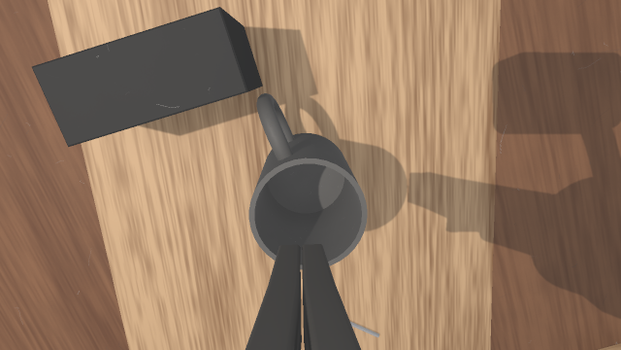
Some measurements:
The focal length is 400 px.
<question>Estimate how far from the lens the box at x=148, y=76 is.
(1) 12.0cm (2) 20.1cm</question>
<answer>(2) 20.1cm</answer>
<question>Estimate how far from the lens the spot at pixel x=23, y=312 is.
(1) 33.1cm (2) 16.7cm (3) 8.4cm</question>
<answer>(1) 33.1cm</answer>
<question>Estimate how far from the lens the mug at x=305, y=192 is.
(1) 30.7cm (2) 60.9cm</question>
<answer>(1) 30.7cm</answer>
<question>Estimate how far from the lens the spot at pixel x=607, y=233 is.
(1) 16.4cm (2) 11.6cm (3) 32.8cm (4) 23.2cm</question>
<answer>(3) 32.8cm</answer>
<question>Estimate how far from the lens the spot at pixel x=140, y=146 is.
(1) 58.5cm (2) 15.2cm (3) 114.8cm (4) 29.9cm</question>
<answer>(4) 29.9cm</answer>
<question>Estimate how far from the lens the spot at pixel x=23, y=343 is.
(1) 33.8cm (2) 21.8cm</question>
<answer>(1) 33.8cm</answer>
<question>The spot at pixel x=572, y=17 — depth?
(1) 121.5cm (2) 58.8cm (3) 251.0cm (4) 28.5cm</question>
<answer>(4) 28.5cm</answer>
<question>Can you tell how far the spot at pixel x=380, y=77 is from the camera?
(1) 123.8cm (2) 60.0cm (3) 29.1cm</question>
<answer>(3) 29.1cm</answer>
